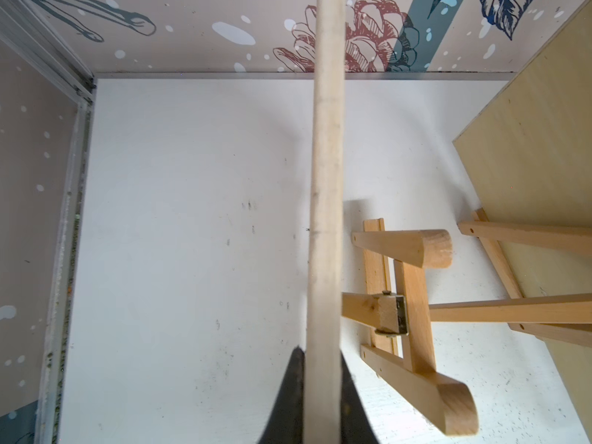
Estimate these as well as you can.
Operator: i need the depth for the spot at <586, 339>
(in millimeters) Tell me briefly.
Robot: That's 234 millimeters.
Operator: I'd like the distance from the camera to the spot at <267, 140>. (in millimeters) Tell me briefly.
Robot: 418 millimeters from the camera.
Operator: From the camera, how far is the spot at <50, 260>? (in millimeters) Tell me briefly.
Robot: It's roughly 407 millimeters from the lens.
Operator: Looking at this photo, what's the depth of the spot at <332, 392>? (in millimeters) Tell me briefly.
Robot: Around 65 millimeters.
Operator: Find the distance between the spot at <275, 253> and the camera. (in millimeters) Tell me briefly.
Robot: Roughly 380 millimeters.
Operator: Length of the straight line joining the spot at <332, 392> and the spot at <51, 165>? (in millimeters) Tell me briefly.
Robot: 536 millimeters or so.
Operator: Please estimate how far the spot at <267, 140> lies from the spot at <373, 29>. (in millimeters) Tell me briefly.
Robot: The distance is about 252 millimeters.
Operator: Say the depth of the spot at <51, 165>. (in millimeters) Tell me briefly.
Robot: 417 millimeters.
